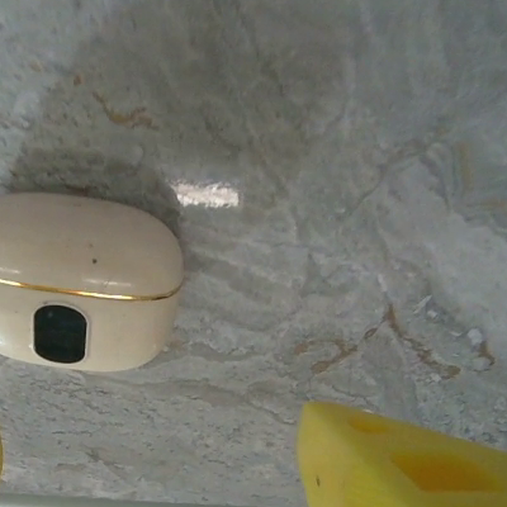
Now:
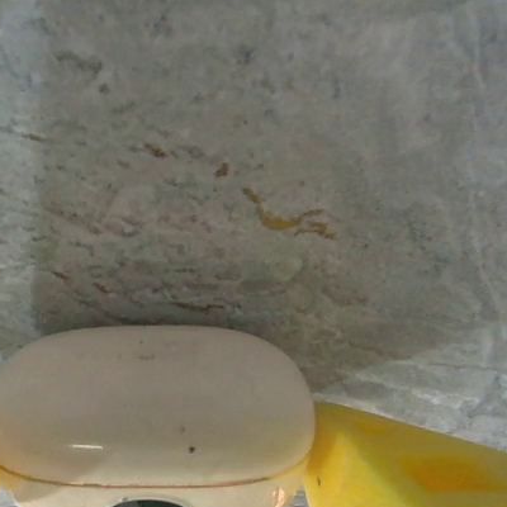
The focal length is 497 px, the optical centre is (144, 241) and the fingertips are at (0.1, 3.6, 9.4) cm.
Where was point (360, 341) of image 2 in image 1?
[199, 219]
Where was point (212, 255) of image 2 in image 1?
[82, 144]
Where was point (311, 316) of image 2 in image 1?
[158, 196]
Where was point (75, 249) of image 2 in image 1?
out of view
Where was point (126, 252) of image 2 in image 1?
[26, 143]
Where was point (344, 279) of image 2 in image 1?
[173, 164]
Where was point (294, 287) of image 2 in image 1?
[141, 170]
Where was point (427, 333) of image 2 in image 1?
[245, 212]
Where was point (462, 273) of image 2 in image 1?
[252, 157]
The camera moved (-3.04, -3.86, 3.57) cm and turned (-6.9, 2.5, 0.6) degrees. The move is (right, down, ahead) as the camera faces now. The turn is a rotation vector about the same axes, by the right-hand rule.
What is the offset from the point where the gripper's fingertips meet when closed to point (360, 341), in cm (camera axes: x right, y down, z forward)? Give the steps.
Same point in image 1: (199, 219)
Lens distortion: small
With the camera's turn undone = (199, 219) rotated by (6.9, -2.5, -0.6) degrees = (177, 158)
Parallax in x = 177 − 360 = -183 px
Pixels from centre = 177 − 144 = 33 px
Depth = (focal length × move right − pixels from centre × move ahead) / parallax = (497 × (-3.04) − 33 × 3.57) / (-183) = (-1510.88 − 117.81) / (-183) = -1628.69 / (-183) = 8.9 cm
Right of the camera = (x − centre x) × depth / focal length = (360 − 144) × 8.9 / 497 = 3.9 cm
Down from the camera = (y − centre y) × depth / focal length = (341 − 241) × 8.9 / 497 = 1.8 cm
From the fingertips = (right, down, depth) − fingertips = (3.9, 1.8, 8.9) − (0.1, 3.6, 9.4) = (3.8, -1.8, -0.5) cm
Between the fingers? maybe
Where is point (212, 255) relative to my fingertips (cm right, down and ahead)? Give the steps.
Same point in image 1: (82, 144)
Lens distortion: small
With the camera's turn undone = (82, 144) rotated by (6.9, -2.5, -0.6) degrees = (56, 80)
Parallax in y = 80 − 255 = -175 px
Pixels from centre = 80 − 241 = -161 px
Depth = (focal length × move down − pixels from centre × move ahead) / parallax = (497 × (-3.86) − (-161) × 3.57) / (-175) = (-1918.42 − (-574.77)) / (-175) = -1343.65 / (-175) = 7.7 cm
Right of the camera = (x − centre x) × depth / focal length = (212 − 144) × 7.7 / 497 = 1.1 cm
Down from the camera = (y − centre y) × depth / focal length = (255 − 241) × 7.7 / 497 = 0.2 cm
From the fingertips = (right, down, depth) − fingertips = (1.1, 0.2, 7.7) − (0.1, 3.6, 9.4) = (1.0, -3.4, -1.7) cm
Between the fingers? no
